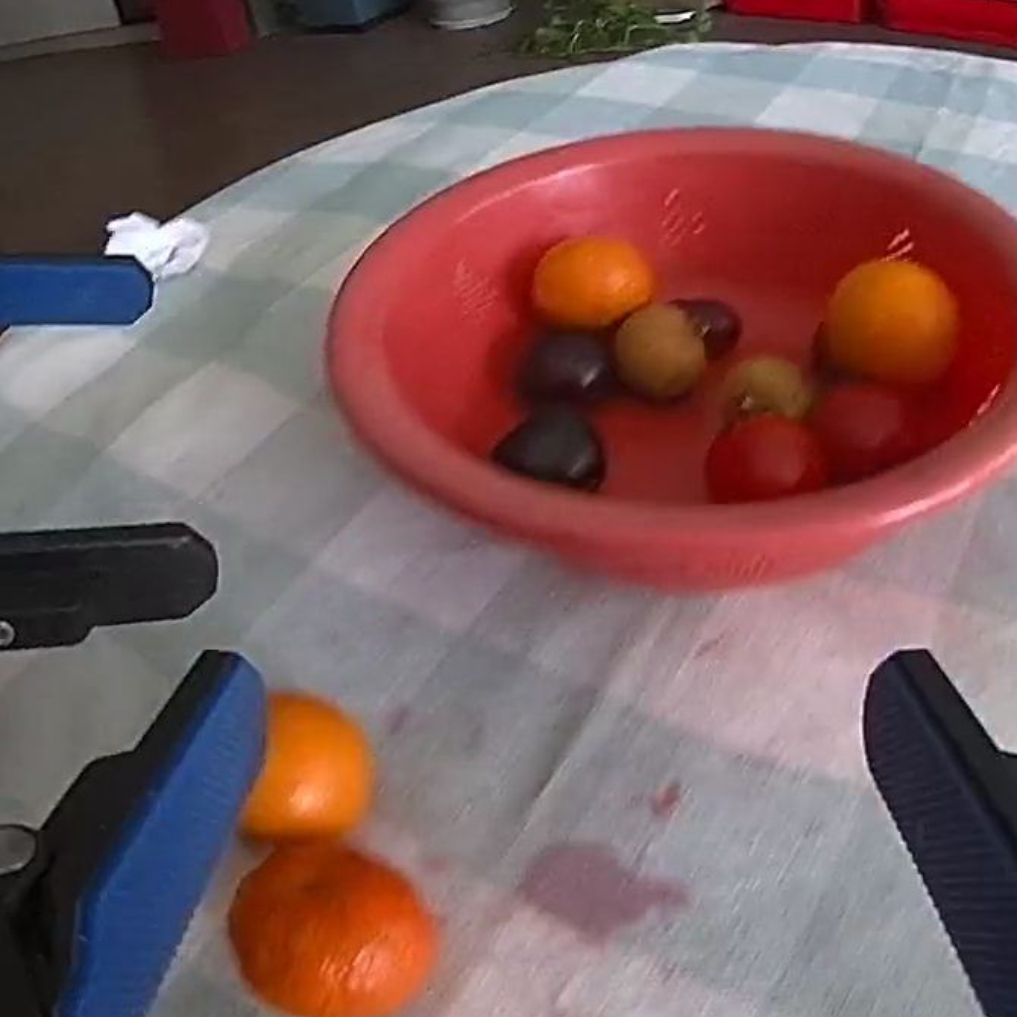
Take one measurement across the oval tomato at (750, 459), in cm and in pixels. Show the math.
Actual size: about 2.9 cm
Opposite edges: (705, 467), (820, 448)
Apparent size = sqrt((820 - 705)^2 + (467 - 448)^2) = 117 px
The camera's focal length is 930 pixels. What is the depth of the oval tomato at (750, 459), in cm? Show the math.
Depth = focal length * actual size / apparent size = 930 * 2.9 / 117 = 23.1 cm
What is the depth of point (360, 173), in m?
0.45
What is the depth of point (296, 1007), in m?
0.14
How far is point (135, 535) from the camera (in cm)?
14.1
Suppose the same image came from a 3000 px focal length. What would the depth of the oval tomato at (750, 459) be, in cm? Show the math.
Depth = focal length * actual size / apparent size = 3000 * 2.9 / 117 = 74.4 cm
